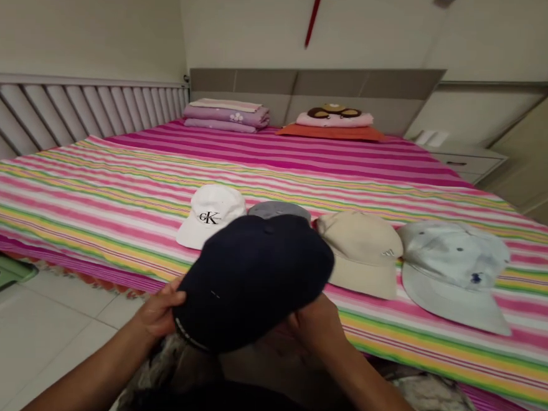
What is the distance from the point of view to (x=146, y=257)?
0.408 m

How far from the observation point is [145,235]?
17.41 inches

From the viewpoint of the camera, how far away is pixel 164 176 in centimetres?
72.7

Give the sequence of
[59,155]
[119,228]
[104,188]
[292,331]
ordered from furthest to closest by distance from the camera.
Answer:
[59,155] → [104,188] → [119,228] → [292,331]

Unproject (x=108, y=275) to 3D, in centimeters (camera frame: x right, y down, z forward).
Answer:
(-52.5, 30.4, 52.4)

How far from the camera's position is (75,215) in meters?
0.447

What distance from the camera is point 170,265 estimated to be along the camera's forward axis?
0.410 metres

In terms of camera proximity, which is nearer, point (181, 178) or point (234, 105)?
point (181, 178)

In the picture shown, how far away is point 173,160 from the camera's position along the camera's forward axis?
0.874 m

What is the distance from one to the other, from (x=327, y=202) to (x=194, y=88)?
208.5cm

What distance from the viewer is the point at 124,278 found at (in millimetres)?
515

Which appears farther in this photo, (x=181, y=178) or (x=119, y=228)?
(x=181, y=178)

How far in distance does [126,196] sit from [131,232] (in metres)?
0.229

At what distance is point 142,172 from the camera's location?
0.729 meters

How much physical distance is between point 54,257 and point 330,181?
1.115 metres

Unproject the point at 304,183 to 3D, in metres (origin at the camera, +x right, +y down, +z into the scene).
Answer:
(0.118, -0.122, 0.863)

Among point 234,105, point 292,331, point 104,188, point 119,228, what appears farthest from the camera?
point 234,105

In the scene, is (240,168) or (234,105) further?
(234,105)

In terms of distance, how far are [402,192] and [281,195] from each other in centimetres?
48.0

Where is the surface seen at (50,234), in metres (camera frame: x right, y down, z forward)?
(-0.584, 0.101, 0.394)

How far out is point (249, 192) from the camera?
69.8cm

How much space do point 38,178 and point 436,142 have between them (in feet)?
8.747

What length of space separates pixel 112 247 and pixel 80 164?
2.321 feet
